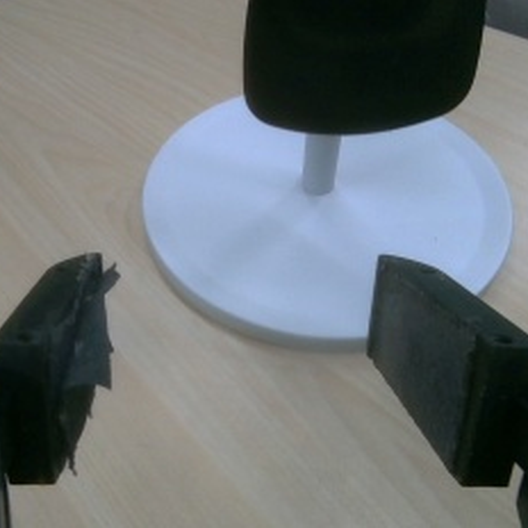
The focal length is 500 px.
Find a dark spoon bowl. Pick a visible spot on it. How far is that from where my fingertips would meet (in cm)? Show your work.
Where the fingertips would meet: at (231, 283), depth ≈ 11.2 cm
Dark spoon bowl: at (365, 51), depth ≈ 16.3 cm
Forward = object depth − fingertip depth = 16.3 − 11.2 = 5.1 cm
Right of the fingertips ≈ 4.8 cm
Down from the fingertips ≈ -7.4 cm
Total distance = √(forward² + right² + down²) = √(5.1² + 4.8² + (-7.4)²) = 10.2 cm
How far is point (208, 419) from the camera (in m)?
0.217
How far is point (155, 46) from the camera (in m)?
0.431
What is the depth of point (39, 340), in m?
0.070
